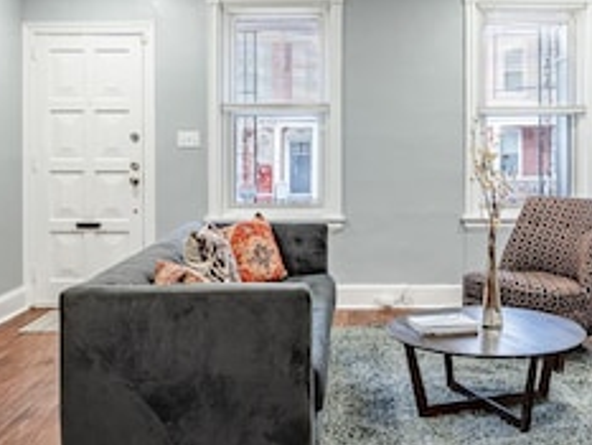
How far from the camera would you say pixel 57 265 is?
5.51 meters

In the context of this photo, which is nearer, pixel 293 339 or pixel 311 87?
pixel 293 339

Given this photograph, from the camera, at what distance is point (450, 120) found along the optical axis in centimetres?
512

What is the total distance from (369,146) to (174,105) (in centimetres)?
146

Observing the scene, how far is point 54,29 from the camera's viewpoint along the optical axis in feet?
17.4

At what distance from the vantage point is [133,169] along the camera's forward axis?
5.36 metres

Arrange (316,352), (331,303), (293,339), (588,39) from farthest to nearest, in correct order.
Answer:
(588,39) → (331,303) → (316,352) → (293,339)

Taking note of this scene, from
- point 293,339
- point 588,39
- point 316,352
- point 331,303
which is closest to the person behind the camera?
point 293,339

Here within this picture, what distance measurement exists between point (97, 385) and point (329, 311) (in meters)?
1.37

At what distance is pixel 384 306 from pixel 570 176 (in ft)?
5.56

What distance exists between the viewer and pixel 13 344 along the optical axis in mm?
4600

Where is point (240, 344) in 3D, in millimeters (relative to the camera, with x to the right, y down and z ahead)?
(-172, 387, 2412)

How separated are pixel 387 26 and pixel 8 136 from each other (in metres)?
2.79

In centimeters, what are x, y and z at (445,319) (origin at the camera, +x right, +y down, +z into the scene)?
(69, 42, 324)

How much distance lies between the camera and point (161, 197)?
5.37m

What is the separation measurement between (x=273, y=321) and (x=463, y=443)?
109 cm

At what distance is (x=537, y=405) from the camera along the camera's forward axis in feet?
10.9

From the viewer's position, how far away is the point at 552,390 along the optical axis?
3.51 metres

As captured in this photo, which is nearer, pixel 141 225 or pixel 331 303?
pixel 331 303

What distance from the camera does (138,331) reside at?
7.95ft

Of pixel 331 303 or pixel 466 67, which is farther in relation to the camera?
pixel 466 67

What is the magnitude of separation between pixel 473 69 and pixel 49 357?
11.0ft

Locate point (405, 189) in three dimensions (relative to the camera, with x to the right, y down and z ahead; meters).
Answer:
(0.82, -0.26, 5.20)
